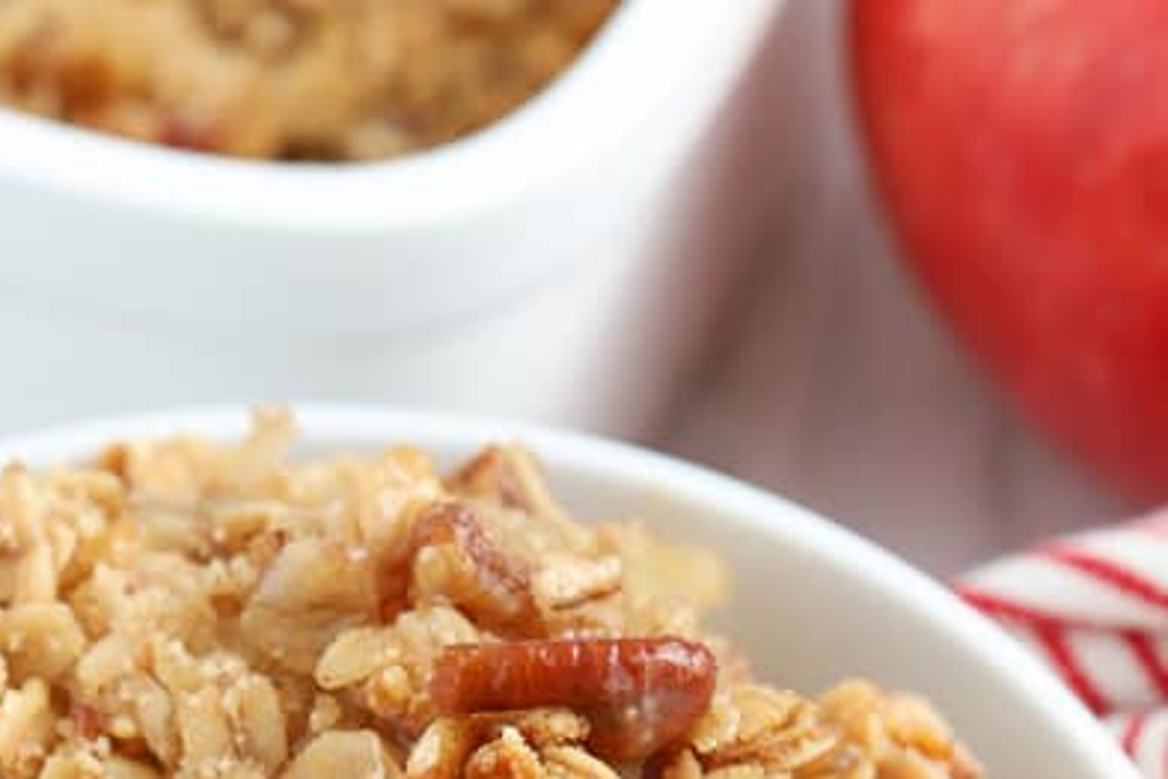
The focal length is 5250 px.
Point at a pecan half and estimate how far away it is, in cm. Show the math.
Location: (589, 685)
Endpoints: (432, 673), (714, 694)
Size in the image = √((714 − 432)² + (694 − 673)²) = 283 px
True size ≈ 2.1 cm
Depth = focal length × true size ÷ size in the image = 5250 × 2.1 ÷ 283 = 39.0 cm
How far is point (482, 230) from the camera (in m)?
0.49
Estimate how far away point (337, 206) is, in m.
0.49
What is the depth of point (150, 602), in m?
0.41
